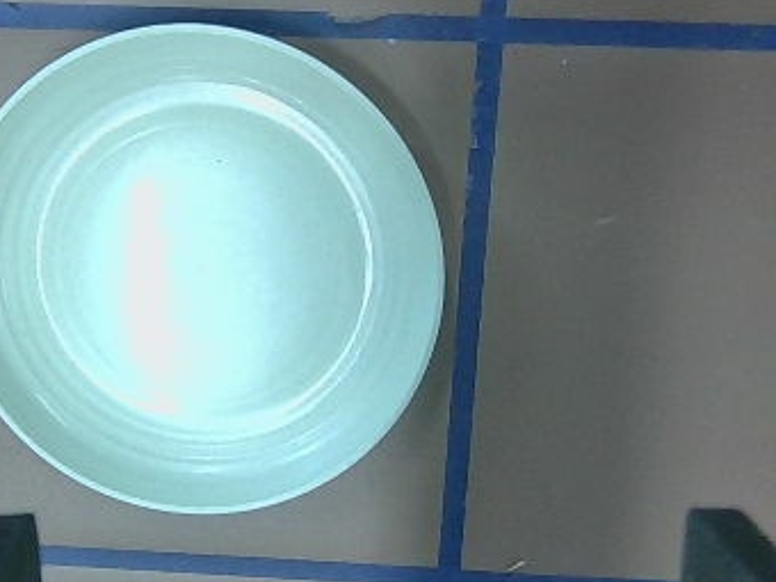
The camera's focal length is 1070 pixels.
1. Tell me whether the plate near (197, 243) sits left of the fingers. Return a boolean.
true
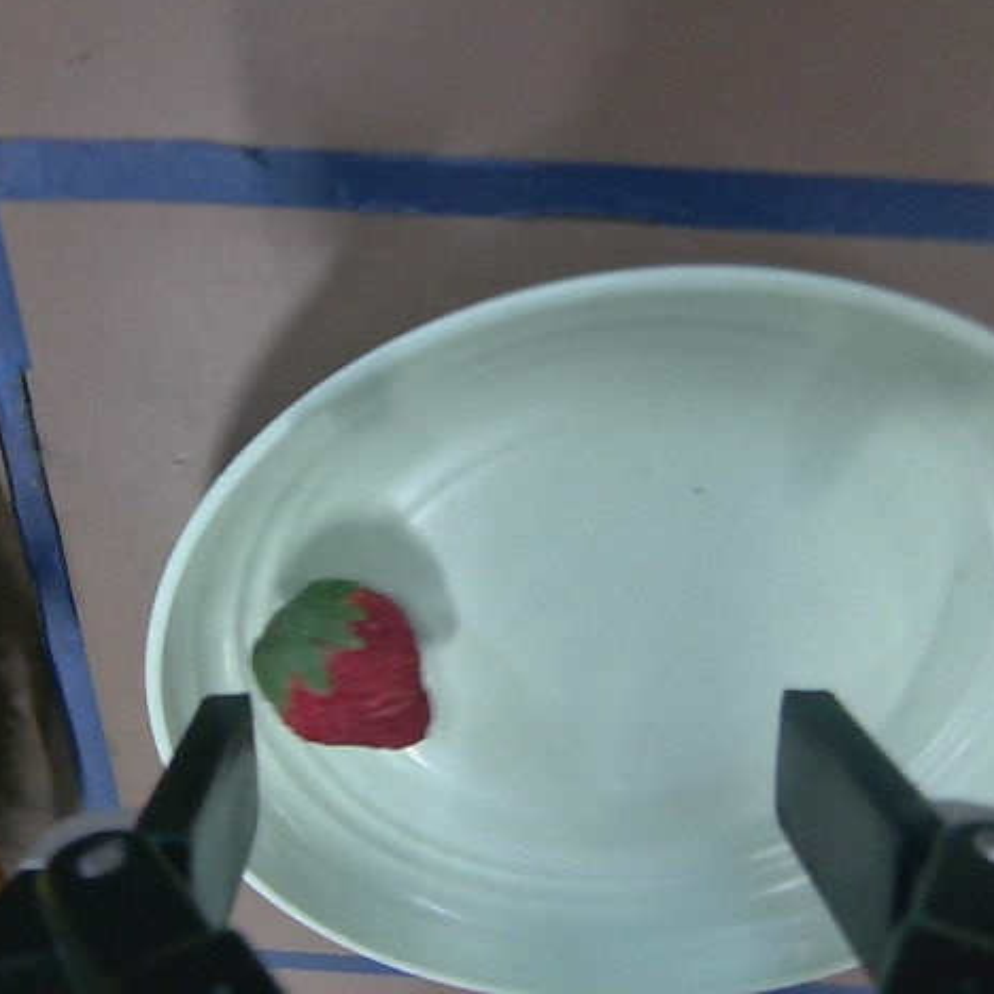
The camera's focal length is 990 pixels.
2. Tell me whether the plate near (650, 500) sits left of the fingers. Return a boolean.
false
